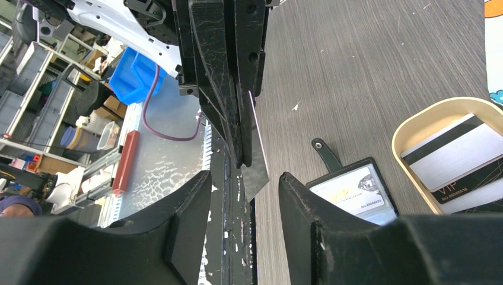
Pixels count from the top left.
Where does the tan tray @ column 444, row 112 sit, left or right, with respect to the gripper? right
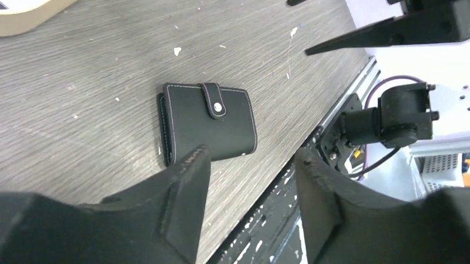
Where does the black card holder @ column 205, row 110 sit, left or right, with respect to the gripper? left
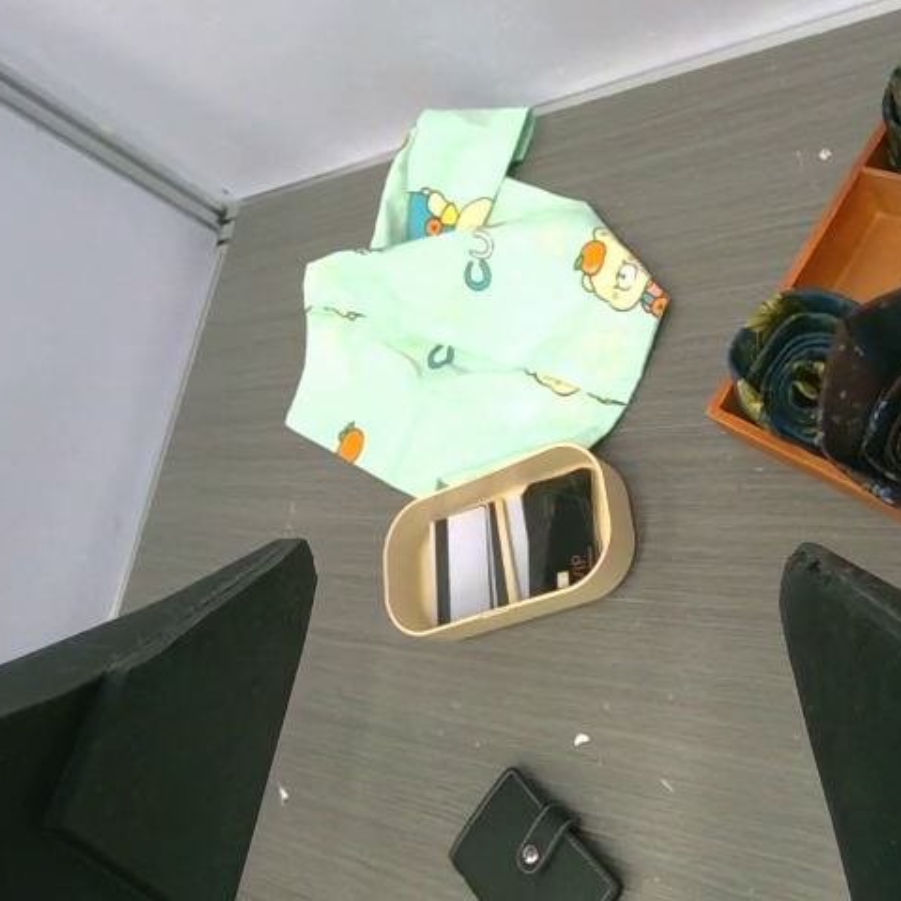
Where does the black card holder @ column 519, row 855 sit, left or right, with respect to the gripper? left
